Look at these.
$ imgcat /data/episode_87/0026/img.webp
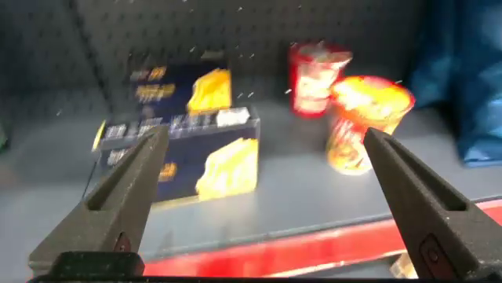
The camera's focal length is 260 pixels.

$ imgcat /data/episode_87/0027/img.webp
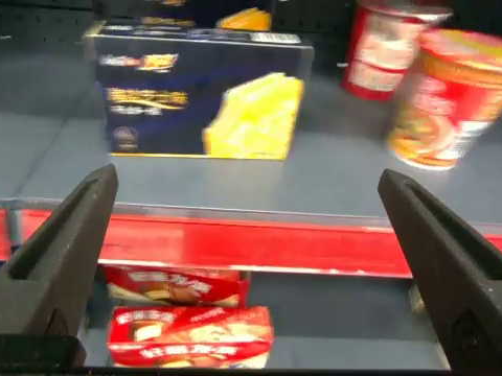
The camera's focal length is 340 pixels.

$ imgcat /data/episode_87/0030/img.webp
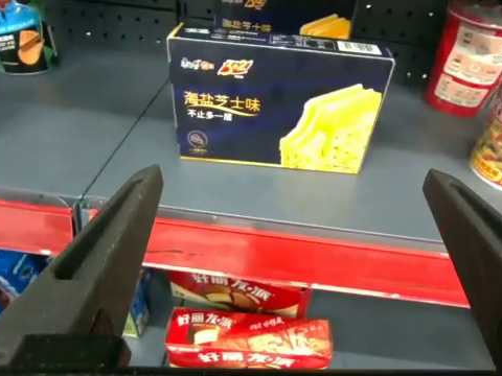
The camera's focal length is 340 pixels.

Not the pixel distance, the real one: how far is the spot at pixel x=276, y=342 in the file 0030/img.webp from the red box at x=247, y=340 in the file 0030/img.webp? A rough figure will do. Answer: My estimate is 4 centimeters.
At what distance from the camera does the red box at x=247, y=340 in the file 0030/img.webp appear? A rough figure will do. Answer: The camera is 49 centimeters from the red box at x=247, y=340 in the file 0030/img.webp.
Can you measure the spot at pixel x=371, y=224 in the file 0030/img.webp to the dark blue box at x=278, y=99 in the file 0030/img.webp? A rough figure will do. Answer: They're about 12 centimeters apart.
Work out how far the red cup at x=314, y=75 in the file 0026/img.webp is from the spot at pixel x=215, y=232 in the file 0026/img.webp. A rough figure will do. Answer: Approximately 27 centimeters.
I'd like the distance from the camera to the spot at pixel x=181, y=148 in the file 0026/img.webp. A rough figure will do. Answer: 26 centimeters, roughly.
